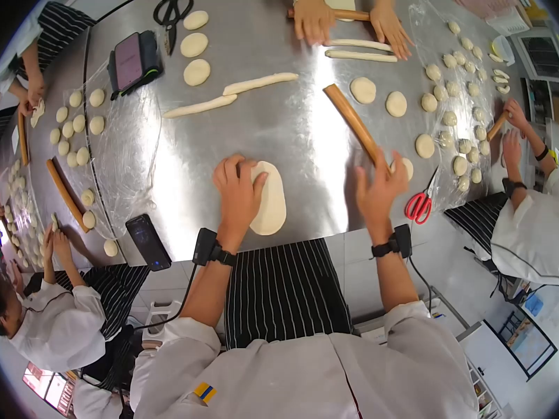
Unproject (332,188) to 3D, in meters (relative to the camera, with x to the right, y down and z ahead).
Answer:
(0.124, -0.050, 0.490)

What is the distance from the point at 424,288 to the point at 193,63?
245.0 centimetres

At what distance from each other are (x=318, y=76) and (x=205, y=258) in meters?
0.448

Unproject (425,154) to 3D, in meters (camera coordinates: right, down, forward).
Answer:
(0.393, -0.151, 0.466)

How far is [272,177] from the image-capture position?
1.546 feet

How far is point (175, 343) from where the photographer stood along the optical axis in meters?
0.292

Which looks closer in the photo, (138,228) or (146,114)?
(146,114)

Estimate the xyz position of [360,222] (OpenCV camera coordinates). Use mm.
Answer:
(210, 33, 531)

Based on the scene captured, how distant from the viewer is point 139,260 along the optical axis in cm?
51.5

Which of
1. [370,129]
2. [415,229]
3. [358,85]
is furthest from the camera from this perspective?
[415,229]

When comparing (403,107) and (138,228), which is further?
(138,228)

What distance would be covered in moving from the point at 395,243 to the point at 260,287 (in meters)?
0.426

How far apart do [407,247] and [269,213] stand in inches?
12.52

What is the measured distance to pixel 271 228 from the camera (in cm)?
50.7

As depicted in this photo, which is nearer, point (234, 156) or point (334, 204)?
point (234, 156)

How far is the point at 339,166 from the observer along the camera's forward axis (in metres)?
0.478

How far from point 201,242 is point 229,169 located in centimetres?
15.2

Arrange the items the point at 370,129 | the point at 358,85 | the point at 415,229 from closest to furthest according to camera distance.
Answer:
the point at 358,85
the point at 370,129
the point at 415,229

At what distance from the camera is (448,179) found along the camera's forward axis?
1.676 ft

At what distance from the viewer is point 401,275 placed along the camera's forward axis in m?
0.400

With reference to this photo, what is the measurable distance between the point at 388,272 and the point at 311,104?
0.405m

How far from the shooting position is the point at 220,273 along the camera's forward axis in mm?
398

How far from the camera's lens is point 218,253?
397mm
